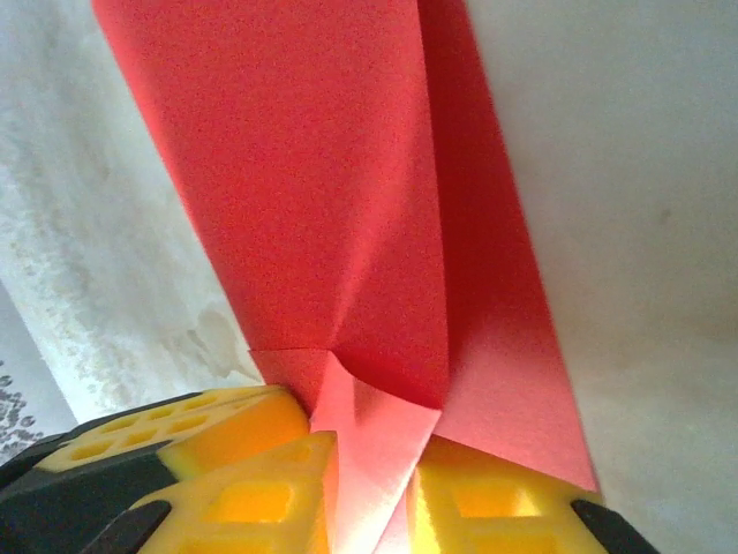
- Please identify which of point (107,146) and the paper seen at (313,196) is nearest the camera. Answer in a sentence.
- Between point (107,146) and the paper seen at (313,196), the one closer to the camera is the paper seen at (313,196).
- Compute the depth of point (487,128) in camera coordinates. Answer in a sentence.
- From the viewpoint of this photo, point (487,128) is 6.3 centimeters away.
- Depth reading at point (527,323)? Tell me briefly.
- The z-distance from the camera to point (527,323) is 7.1 centimeters.
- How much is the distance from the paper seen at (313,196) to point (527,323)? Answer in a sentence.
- The distance from the paper seen at (313,196) to point (527,323) is 4.9 centimeters.
